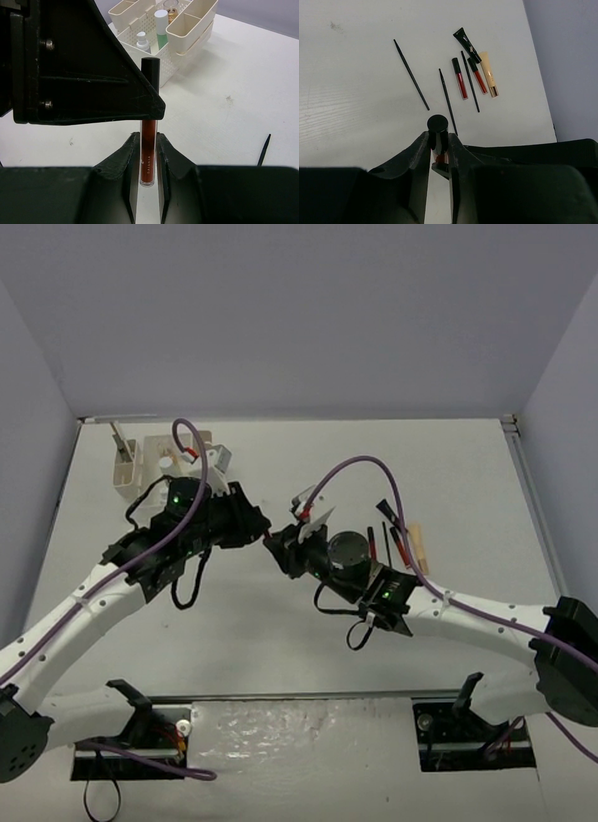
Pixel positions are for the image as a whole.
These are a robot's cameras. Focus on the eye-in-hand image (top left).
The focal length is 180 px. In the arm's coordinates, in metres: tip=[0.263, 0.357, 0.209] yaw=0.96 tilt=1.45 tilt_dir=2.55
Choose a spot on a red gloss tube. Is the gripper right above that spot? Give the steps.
Red gloss tube: pixel (148, 154)
Where the gripper would land: (147, 136)
Offset right in the picture: about 0.000 m
Offset up in the picture: about -0.014 m
Picture right, in the arm's axes = (cos(yaw), sin(yaw)) = (cos(0.96), sin(0.96)) = (0.574, 0.819)
Picture up, in the arm's axes = (-sin(yaw), cos(yaw)) = (-0.819, 0.574)
Move = offset right * picture right + offset up * picture up = 0.000 * (0.574, 0.819) + (-0.014) * (-0.819, 0.574) = (0.011, -0.008) m
New position = tip + move = (0.263, 0.357) + (0.011, -0.008) = (0.274, 0.349) m
Distance to move = sqrt(0.011^2 + (-0.008)^2) = 0.014 m
Lined up (within 0.02 m)? 0.014 < 0.02, so yes
